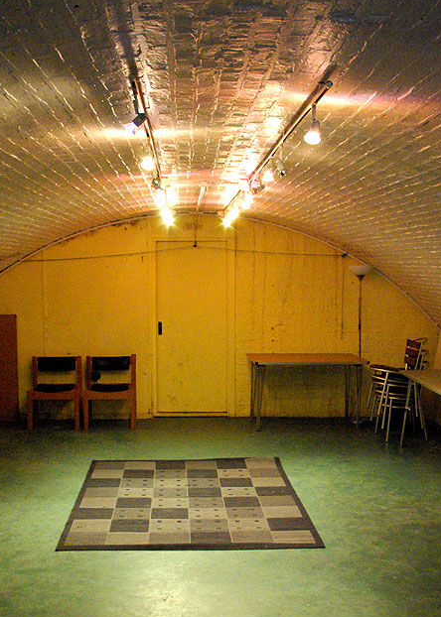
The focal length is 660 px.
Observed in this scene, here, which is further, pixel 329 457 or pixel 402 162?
pixel 329 457

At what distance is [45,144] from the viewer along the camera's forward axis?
4191 mm

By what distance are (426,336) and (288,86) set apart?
6.62m

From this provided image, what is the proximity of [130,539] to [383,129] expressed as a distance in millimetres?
3333

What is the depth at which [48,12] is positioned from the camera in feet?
8.13

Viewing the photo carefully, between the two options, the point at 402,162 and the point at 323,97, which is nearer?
the point at 323,97

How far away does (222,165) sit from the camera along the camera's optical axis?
5.93 m

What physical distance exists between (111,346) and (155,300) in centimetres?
91

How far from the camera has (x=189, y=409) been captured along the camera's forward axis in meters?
9.51

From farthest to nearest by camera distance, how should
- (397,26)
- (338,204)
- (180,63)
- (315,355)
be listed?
(315,355)
(338,204)
(180,63)
(397,26)

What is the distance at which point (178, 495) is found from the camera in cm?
590

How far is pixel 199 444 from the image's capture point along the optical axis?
25.6ft

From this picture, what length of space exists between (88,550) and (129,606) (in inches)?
36.7

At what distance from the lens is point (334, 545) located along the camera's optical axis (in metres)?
4.86

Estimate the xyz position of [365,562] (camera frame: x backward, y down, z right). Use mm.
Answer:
(-4555, 1769, 1004)

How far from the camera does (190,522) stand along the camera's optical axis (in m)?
5.27

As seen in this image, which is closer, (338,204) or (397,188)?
(397,188)

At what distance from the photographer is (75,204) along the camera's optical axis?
22.6ft

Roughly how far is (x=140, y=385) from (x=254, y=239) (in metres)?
2.63

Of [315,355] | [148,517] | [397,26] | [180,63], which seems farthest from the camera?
[315,355]

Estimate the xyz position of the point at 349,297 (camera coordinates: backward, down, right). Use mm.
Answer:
(-9567, -151, 1813)

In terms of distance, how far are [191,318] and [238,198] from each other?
92.2 inches

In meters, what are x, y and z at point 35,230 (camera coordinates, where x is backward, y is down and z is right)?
(-7.50, -0.88, -2.09)
